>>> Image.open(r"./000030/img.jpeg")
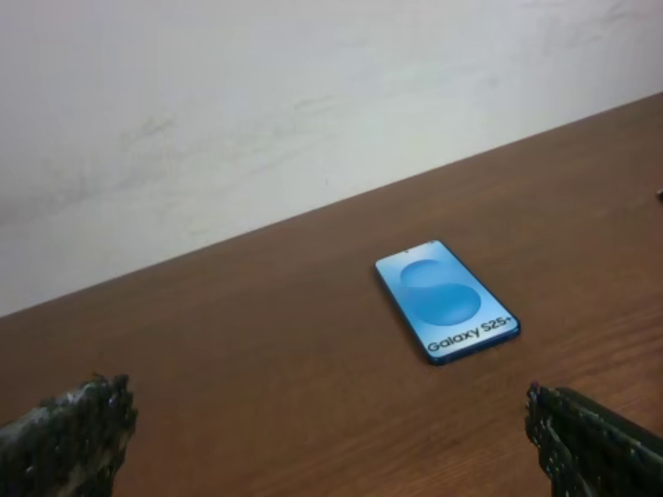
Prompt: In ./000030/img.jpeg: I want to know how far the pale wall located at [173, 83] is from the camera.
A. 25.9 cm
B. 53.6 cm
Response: B

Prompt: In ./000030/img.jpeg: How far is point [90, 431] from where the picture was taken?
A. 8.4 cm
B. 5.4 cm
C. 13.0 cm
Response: A

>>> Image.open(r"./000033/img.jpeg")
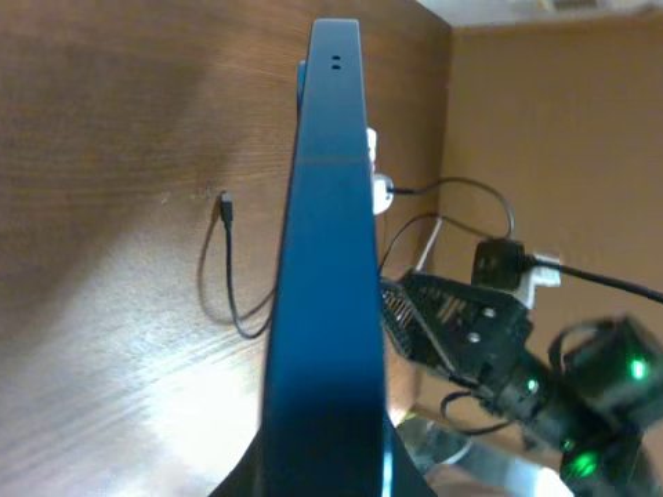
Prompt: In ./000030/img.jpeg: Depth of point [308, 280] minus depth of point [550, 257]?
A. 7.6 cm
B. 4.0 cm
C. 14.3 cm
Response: A

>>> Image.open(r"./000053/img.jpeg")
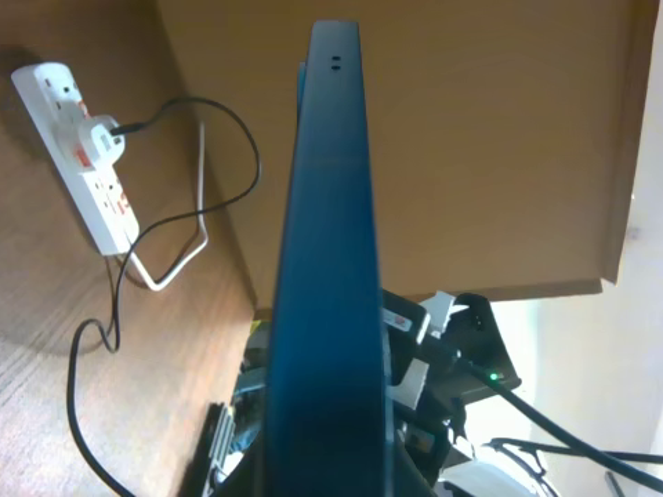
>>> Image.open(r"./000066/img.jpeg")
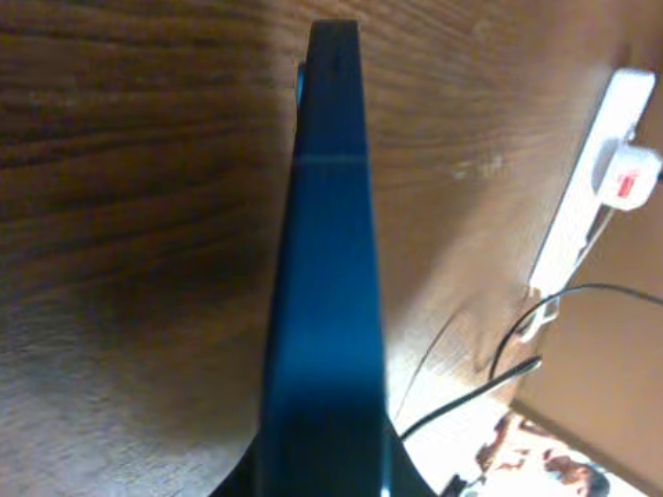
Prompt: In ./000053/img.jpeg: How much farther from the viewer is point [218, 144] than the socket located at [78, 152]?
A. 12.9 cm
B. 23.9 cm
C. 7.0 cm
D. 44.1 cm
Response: D

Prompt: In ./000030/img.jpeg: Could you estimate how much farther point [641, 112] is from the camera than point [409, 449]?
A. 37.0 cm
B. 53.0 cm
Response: A

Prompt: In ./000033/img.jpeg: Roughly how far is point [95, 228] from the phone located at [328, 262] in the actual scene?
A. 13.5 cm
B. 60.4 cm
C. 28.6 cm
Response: C

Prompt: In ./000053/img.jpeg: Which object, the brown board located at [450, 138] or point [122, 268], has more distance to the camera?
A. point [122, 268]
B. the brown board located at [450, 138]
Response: B

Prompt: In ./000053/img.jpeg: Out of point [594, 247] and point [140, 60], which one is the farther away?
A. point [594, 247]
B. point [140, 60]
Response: A

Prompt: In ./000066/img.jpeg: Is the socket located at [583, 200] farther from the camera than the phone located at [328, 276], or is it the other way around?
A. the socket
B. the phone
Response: A

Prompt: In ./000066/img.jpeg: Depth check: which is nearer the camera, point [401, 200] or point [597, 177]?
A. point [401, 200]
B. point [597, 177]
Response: A

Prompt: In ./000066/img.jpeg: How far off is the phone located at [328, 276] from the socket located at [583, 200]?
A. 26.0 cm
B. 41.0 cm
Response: B

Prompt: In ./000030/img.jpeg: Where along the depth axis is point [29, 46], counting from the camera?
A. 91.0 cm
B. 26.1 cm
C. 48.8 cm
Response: C

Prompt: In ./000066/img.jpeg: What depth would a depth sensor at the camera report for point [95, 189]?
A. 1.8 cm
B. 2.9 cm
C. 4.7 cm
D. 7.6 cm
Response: D

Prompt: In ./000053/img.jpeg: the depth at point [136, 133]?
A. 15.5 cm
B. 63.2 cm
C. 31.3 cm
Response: B

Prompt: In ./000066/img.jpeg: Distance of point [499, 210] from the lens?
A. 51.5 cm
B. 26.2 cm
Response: B

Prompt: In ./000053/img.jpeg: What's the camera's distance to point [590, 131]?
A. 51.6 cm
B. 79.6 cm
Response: B

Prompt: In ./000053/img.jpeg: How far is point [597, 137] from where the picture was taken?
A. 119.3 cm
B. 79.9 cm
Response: B

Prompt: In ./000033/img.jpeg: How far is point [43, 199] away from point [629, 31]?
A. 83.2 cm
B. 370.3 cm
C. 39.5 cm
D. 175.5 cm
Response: A

